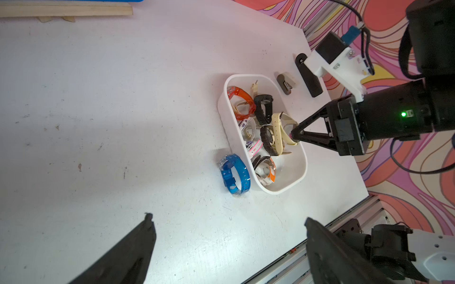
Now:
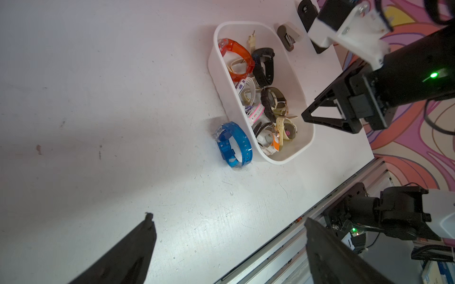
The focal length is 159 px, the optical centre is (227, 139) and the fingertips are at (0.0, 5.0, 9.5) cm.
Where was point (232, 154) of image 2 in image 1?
[233, 182]
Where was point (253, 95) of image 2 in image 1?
[254, 131]
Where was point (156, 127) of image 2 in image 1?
[171, 154]
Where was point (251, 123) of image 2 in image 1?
[251, 156]
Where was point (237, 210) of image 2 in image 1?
[235, 235]
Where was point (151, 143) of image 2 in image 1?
[166, 167]
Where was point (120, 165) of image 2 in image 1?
[138, 185]
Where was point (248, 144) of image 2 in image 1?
[247, 174]
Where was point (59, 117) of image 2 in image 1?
[98, 142]
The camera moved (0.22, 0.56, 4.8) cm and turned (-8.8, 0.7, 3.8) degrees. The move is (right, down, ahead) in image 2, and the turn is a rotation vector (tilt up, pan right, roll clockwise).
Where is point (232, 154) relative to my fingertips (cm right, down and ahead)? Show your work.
Same point in image 1: (233, 182)
Lens distortion: small
Without the rotation = (233, 182) rotated by (8.8, -0.7, -3.8) degrees = (233, 156)
Shift in y = 156 - 154 = 2 px, too small to triangulate
Depth ≈ 27.4 cm
Right of the camera ≈ 0.9 cm
Down from the camera ≈ 2.4 cm
From the fingertips = (right, down, depth) - fingertips = (0.9, 2.4, 27.4) - (0.0, 5.0, 9.5) = (0.9, -2.6, 17.9) cm
Between the fingers? no
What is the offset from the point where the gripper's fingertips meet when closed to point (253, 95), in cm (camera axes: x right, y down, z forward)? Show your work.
Same point in image 1: (254, 131)
Lens distortion: small, but non-square pixels can throw off triangulation
Depth ≈ 31.1 cm
Right of the camera ≈ 5.1 cm
Down from the camera ≈ -8.1 cm
From the fingertips = (right, down, depth) - fingertips = (5.1, -8.1, 31.1) - (0.0, 5.0, 9.5) = (5.1, -13.1, 21.6) cm
Between the fingers? no
